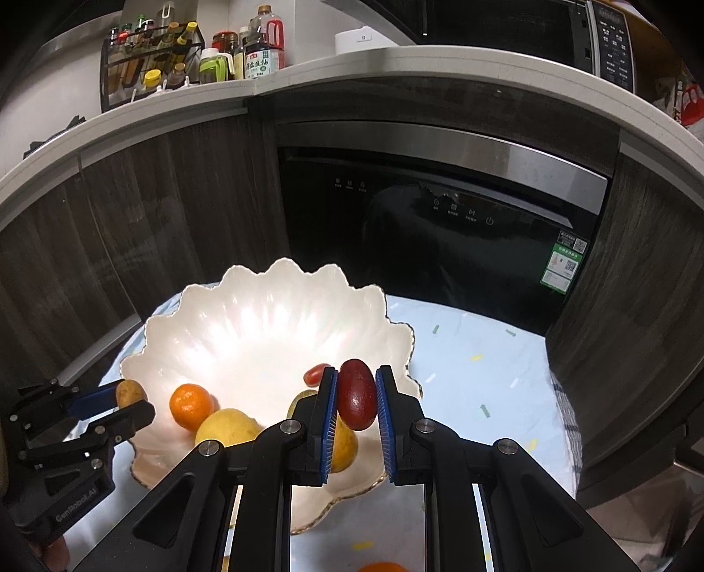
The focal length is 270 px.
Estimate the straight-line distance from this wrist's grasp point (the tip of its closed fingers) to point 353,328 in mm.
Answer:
149

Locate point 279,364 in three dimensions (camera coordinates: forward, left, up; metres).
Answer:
(0.279, 0.083, -0.065)

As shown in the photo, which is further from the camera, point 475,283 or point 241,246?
point 241,246

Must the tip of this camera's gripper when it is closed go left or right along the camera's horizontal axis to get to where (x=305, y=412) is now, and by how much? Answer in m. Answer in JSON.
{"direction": "left", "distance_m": 0.018}

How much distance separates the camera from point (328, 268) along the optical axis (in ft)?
0.98

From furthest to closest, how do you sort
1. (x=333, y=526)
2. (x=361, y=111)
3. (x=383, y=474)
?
(x=361, y=111)
(x=333, y=526)
(x=383, y=474)

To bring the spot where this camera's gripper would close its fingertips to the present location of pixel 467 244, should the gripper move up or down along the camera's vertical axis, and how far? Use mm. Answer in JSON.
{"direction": "up", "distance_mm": 124}

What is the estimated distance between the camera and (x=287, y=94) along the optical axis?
39.4 cm

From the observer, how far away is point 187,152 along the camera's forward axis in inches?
14.82

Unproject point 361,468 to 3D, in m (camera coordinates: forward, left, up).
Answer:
(0.167, -0.003, -0.117)

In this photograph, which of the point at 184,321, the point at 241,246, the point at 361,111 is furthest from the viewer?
the point at 241,246

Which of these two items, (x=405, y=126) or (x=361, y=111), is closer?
(x=405, y=126)

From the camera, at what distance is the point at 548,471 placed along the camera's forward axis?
0.541ft

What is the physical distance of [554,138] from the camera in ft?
0.68

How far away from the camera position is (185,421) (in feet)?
0.63

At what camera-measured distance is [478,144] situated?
27.3 cm

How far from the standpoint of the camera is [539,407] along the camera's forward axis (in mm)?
218

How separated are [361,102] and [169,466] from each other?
507 mm

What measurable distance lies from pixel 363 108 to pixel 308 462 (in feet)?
1.44

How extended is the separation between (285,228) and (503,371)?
55.8 centimetres

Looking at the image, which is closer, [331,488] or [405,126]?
[331,488]

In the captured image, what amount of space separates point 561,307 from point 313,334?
347 millimetres

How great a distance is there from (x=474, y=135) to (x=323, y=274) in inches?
10.21

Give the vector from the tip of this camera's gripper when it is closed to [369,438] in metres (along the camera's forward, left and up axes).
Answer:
(0.064, -0.009, -0.068)

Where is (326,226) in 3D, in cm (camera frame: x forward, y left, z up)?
(53.7, 6.1, 15.7)

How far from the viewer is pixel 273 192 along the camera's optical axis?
0.57 meters

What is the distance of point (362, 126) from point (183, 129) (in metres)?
0.33
